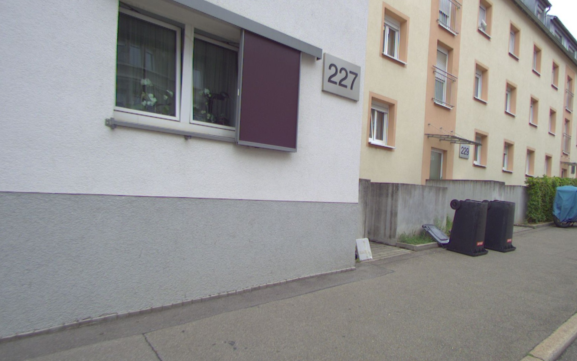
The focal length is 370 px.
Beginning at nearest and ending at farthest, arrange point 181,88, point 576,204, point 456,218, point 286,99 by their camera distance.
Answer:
point 181,88
point 286,99
point 456,218
point 576,204

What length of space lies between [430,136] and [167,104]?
10431 mm

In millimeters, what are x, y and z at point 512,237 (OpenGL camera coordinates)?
(5602, -1357, -9036)

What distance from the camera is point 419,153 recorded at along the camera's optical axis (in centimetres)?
1211

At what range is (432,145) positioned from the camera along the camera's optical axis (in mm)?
12687

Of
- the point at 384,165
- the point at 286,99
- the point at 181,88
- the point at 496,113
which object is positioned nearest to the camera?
the point at 181,88

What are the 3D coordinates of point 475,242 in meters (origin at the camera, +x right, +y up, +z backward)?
(3.59, -1.15, -6.97)

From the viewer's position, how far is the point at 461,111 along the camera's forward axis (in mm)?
13771

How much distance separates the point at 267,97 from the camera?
4.42 metres

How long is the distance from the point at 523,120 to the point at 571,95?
9037mm

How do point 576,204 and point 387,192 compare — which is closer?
point 387,192

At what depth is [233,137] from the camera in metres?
4.20

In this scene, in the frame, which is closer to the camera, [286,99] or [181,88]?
[181,88]

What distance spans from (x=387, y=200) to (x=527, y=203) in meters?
7.25

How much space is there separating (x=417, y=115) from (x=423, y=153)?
1270 mm

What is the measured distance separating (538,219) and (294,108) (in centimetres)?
1115

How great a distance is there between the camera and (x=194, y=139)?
3.96m

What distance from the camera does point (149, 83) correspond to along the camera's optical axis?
4.02 meters

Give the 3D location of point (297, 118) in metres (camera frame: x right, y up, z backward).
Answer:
(0.12, 0.75, -4.69)

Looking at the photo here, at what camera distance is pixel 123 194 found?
3494 mm

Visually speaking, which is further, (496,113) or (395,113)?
(496,113)

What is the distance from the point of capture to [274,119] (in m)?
4.45

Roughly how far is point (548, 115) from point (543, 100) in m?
1.15
